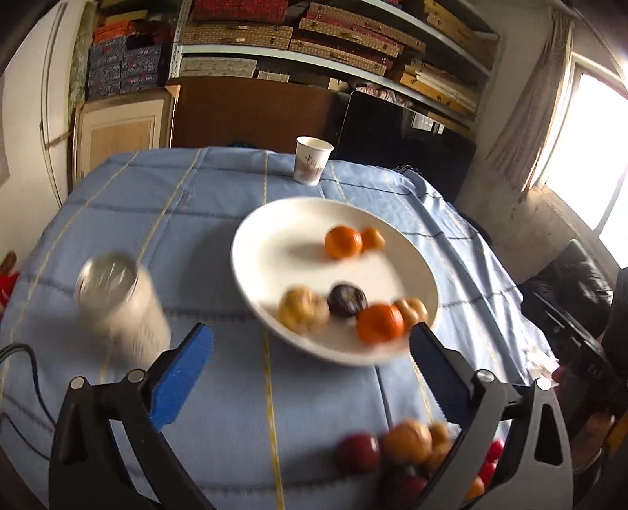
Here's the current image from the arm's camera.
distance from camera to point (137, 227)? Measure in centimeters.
27.5
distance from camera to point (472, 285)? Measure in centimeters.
35.3
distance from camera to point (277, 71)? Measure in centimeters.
99.7
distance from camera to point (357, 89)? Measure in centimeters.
108.7
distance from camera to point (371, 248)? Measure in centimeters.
33.7
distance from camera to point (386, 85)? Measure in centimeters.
105.9
